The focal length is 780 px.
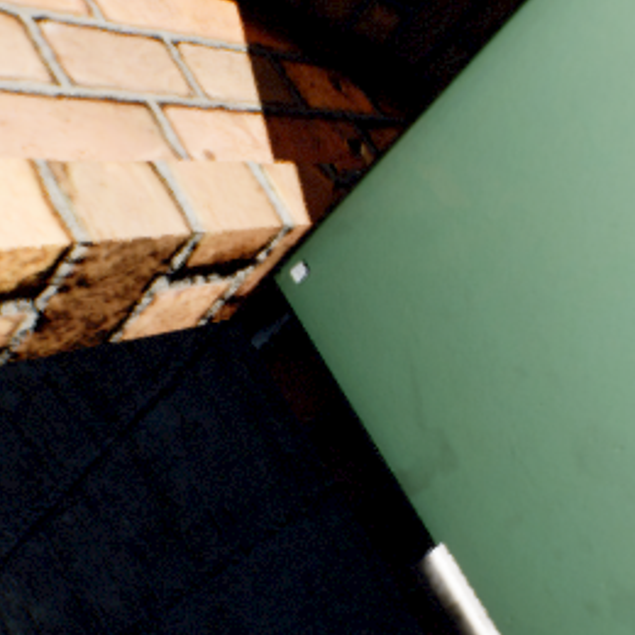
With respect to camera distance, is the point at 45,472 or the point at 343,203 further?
the point at 45,472

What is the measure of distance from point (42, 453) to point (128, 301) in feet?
3.89

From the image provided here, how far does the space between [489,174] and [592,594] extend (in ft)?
1.20

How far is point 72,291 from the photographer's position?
66 centimetres

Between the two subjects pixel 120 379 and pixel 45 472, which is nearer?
pixel 120 379

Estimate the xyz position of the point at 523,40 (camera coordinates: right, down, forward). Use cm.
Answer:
(16, -22, 61)

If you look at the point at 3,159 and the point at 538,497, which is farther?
the point at 538,497

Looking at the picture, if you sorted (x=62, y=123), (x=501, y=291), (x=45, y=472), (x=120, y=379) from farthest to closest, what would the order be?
1. (x=45, y=472)
2. (x=120, y=379)
3. (x=62, y=123)
4. (x=501, y=291)

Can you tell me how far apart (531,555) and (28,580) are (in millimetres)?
1643

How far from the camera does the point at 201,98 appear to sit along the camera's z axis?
858 millimetres

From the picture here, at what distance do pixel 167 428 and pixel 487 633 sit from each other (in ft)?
3.06

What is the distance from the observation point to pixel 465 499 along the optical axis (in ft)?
2.34

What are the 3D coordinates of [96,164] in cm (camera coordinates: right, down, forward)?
(-18, -12, 65)

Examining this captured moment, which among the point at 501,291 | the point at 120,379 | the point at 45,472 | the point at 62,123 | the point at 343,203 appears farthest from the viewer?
the point at 45,472

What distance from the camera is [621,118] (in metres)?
0.57

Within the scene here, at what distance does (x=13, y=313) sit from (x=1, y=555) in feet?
5.29

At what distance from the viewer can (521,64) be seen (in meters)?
0.61

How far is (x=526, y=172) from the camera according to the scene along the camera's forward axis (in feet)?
2.05

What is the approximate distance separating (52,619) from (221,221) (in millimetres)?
1587

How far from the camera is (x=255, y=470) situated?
4.58ft

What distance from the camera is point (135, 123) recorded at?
767 mm

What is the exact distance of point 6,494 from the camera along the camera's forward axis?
6.31ft

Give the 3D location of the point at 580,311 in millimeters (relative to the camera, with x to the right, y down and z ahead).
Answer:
(212, -4, 612)
